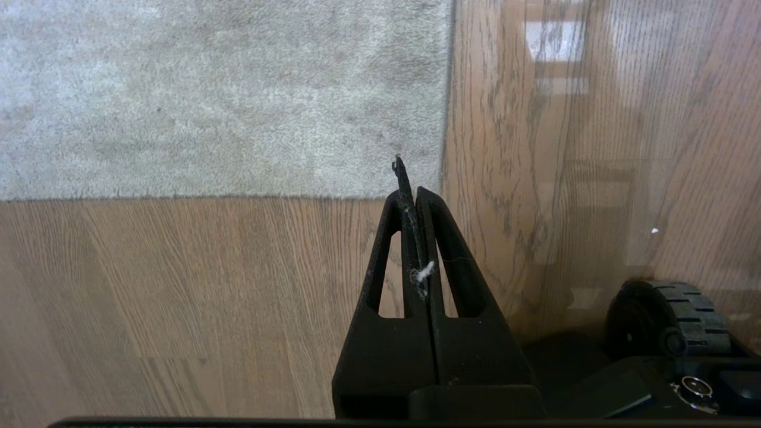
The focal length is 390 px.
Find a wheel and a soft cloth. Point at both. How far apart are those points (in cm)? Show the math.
Wheel: at (664, 321), depth ≈ 44.3 cm
Soft cloth: at (175, 97), depth ≈ 44.6 cm
Offset across the image ≈ 62.2 cm
Depth offset = 44.6 − 44.3 = 0.3 cm
Distance = √(offset across the image² + depth offset²) = √(62.2² + 0.3²) = 62.2 cm
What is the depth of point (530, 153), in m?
0.467
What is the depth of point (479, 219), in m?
0.505
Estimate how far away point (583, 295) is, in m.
0.547
